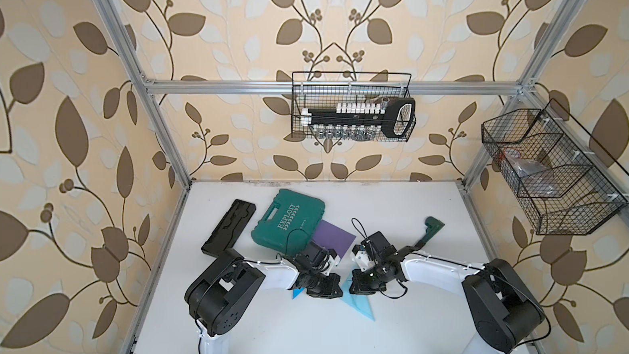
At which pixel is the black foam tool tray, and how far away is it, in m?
(223, 238), 1.036 m
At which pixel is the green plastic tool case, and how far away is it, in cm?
(290, 224), 103.6 cm
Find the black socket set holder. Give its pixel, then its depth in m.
(393, 117), 0.856 m
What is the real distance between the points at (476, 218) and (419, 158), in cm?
31.5
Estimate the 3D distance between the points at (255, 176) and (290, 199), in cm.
22.7
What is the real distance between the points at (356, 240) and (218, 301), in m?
0.64
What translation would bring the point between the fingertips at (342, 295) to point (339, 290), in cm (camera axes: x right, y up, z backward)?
-1.0, 1.8, 1.5
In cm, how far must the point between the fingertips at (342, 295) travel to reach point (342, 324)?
8.7
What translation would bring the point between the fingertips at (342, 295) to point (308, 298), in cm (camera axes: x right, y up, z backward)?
-10.4, -0.1, 3.5
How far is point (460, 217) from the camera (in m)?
1.11
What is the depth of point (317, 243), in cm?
78.5
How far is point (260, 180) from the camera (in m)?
1.26
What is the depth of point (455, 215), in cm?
110.8
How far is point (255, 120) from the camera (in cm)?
105.3
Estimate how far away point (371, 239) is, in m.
0.76
